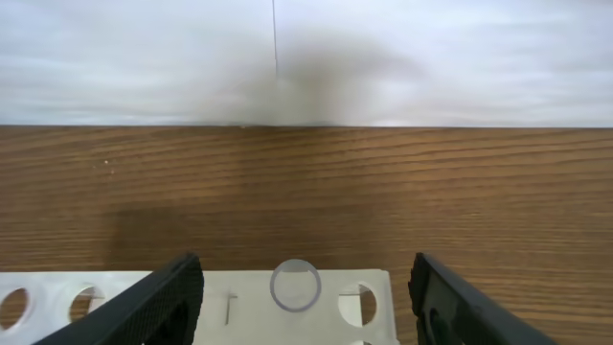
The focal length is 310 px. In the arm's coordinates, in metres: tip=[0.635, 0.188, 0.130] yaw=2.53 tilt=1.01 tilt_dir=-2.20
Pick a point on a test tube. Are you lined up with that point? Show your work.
Test tube: at (295, 286)
Where the gripper would land if it went straight down: (303, 296)
Error right in the image ≈ -0.004 m
Error up in the image ≈ 0.004 m
Image right, in the arm's axes = (cos(yaw), sin(yaw)) = (cos(2.53), sin(2.53)) = (-0.819, 0.574)
Image up, in the arm's axes = (-sin(yaw), cos(yaw)) = (-0.574, -0.819)
Move = error right × image right + error up × image up = -0.004 × (-0.819, 0.574) + 0.004 × (-0.574, -0.819) = (0.001, -0.006) m
New position = tip + move = (0.635, 0.188) + (0.001, -0.006) = (0.636, 0.182) m
Distance to move = √(0.001² + (-0.006)²) = 0.006 m
Lined up (within 0.02 m)? 0.006 < 0.02, so yes
